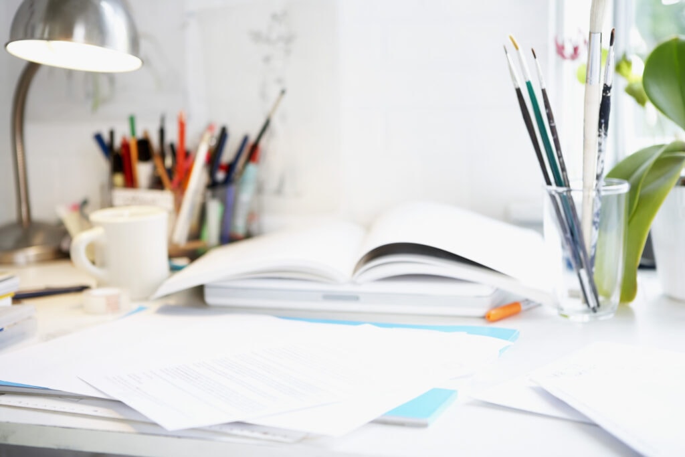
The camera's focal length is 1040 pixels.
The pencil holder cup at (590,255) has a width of 7 centimeters.
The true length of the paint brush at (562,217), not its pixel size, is 23 centimeters.
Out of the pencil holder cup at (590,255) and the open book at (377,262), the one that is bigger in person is the open book.
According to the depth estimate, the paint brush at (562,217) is 88 centimeters from the camera.
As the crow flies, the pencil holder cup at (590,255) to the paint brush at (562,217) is 4 centimeters.
